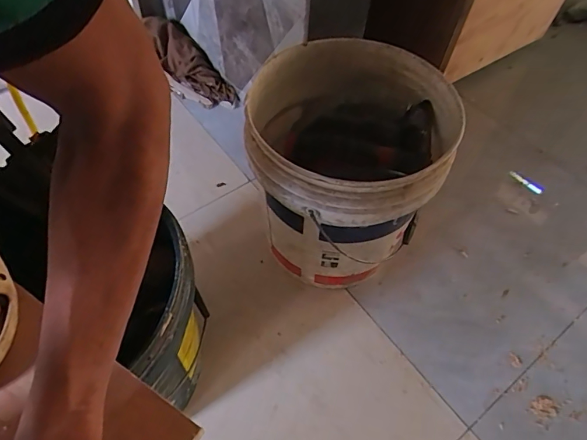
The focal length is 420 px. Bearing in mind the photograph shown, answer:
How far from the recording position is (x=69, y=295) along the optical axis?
10.05 inches

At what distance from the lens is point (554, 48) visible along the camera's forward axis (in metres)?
1.08

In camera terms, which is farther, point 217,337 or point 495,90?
point 495,90

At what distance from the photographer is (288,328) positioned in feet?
2.33

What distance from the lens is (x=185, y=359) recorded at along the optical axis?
0.52 m

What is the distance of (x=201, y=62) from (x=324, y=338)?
28.38 inches

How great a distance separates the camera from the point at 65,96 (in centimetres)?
21.0

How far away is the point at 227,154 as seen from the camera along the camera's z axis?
92.8 cm

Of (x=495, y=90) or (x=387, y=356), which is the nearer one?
(x=387, y=356)

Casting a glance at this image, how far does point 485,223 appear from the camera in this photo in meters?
0.82

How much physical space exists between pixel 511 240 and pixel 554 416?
0.31m

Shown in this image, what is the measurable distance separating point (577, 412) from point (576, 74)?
78.3 cm

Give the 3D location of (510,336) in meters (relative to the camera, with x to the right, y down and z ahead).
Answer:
(0.363, 0.195, 0.706)

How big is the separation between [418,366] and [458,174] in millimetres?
433

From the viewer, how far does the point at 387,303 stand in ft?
2.42

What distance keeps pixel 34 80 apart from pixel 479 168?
2.917 ft

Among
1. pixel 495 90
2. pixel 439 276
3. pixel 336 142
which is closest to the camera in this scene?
pixel 336 142

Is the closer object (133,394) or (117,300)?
(117,300)

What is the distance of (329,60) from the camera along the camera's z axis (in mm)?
628

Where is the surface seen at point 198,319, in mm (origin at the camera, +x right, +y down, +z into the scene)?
(-131, 138, 583)

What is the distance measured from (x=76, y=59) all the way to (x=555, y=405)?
772 millimetres

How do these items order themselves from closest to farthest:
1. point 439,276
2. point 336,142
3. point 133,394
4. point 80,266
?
point 80,266 < point 133,394 < point 336,142 < point 439,276

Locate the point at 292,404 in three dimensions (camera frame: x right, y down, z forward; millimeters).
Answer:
(-2, 286, 654)
